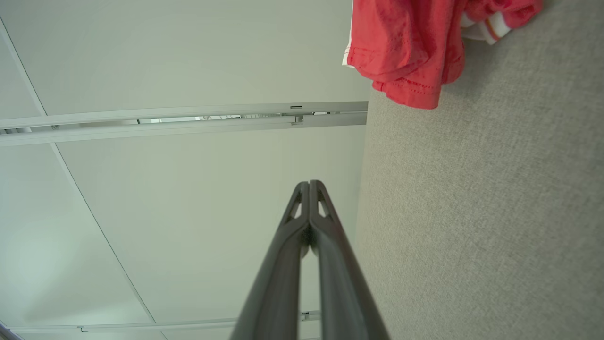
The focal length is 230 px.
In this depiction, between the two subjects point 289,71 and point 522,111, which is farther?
point 289,71

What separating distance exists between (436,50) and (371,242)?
0.335 metres

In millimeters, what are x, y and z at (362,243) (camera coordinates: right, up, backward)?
(118, -146, -466)

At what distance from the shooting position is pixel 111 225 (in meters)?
0.781

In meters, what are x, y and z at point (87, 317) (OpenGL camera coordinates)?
(-0.976, -0.665, -1.000)

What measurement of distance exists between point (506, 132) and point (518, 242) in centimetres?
6.7

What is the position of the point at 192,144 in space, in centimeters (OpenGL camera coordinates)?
(-32.2, 7.5, -68.1)

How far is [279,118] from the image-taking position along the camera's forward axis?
68.0 cm

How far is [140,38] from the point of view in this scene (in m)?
0.563

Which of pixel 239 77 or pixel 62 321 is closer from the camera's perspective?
pixel 239 77

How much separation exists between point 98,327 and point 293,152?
4.095 ft

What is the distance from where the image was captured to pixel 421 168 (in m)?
0.234

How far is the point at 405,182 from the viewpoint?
26.7 centimetres

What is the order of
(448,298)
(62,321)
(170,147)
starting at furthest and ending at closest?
(62,321), (170,147), (448,298)

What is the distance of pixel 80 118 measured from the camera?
615mm

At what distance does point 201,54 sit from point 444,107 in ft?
1.971

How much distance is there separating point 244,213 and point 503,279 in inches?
29.21

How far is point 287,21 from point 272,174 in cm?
42.6

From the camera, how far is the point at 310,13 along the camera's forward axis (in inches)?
22.65

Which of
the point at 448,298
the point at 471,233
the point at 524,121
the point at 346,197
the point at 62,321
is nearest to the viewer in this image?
the point at 524,121

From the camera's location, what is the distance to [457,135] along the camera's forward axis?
0.182 meters

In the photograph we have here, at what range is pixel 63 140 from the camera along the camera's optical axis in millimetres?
639
